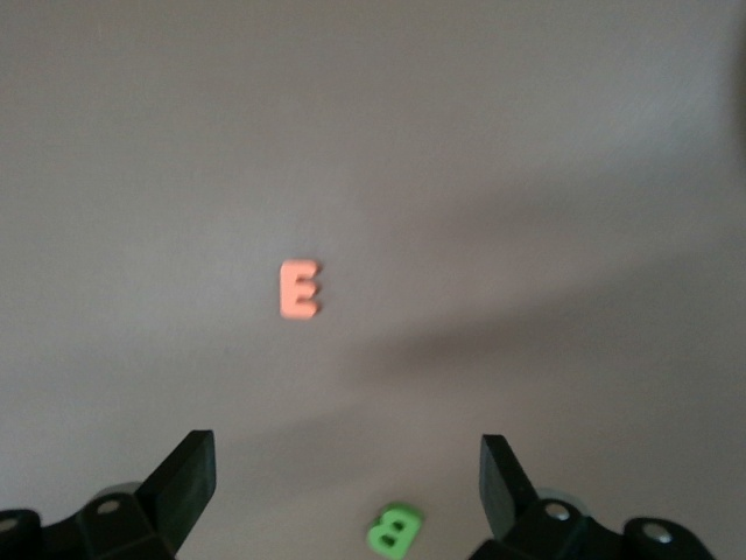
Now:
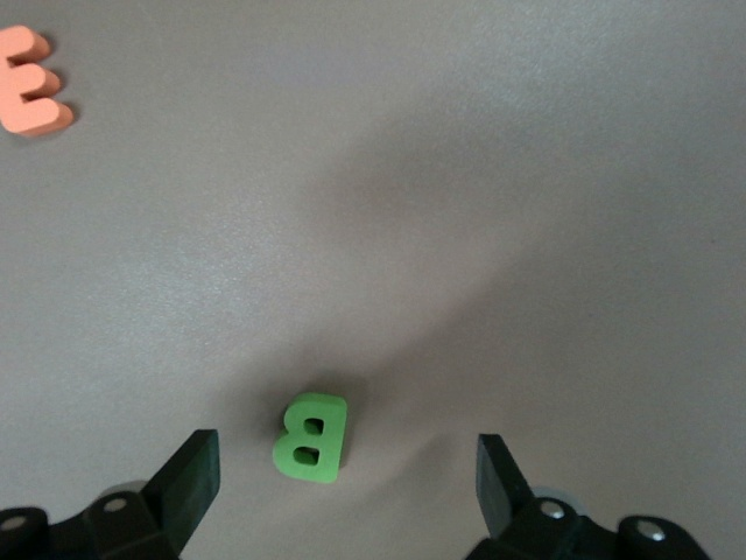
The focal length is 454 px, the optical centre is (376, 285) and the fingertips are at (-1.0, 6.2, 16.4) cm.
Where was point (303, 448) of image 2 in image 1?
[385, 536]
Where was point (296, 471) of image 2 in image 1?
[378, 549]
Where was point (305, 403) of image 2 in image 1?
[394, 512]
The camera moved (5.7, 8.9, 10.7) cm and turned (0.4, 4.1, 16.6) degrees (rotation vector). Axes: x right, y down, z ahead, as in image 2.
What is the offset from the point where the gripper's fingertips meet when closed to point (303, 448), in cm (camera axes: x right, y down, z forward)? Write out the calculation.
Match in image 1: (385, 536)
Lens distortion: small
Corrected for the turn = (385, 536) rotated by (-0.4, -4.1, -16.6) degrees = (425, 531)
Shift in x = 425 − 303 = 122 px
Pixels from centre = 425 − 376 = 49 px
Depth = (focal length × move right − pixels from centre × move ahead) ÷ shift = (454 × 5.7 − 49 × 10.7) ÷ 122 = (2587.8 − 524.3) ÷ 122 = 2063.5 ÷ 122 = 16.9 cm
Right of the camera = (x − centre x) × depth ÷ focal length = (303 − 376) × 16.9 ÷ 454 = -2.7 cm
Down from the camera = (y − centre y) × depth ÷ focal length = (448 − 285) × 16.9 ÷ 454 = 6.1 cm
From the fingertips = (right, down, depth) − fingertips = (-2.7, 6.1, 16.9) − (-1.0, 6.2, 16.4) = (-1.7, -0.1, 0.5) cm
Between the fingers? maybe
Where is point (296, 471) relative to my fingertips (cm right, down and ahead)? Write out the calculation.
Match in image 1: (378, 549)
Lens distortion: small
Corrected for the turn = (378, 549) rotated by (-0.4, -4.1, -16.6) degrees = (422, 545)
Shift in x = 422 − 296 = 126 px
Pixels from centre = 422 − 376 = 46 px
Depth = (focal length × move right − pixels from centre × move ahead) ÷ shift = (454 × 5.7 − 46 × 10.7) ÷ 126 = (2587.8 − 492.2) ÷ 126 = 2095.6 ÷ 126 = 16.6 cm
Right of the camera = (x − centre x) × depth ÷ focal length = (296 − 376) × 16.6 ÷ 454 = -2.9 cm
Down from the camera = (y − centre y) × depth ÷ focal length = (471 − 285) × 16.6 ÷ 454 = 6.8 cm
From the fingertips = (right, down, depth) − fingertips = (-2.9, 6.8, 16.6) − (-1.0, 6.2, 16.4) = (-1.9, 0.6, 0.2) cm
Between the fingers? yes
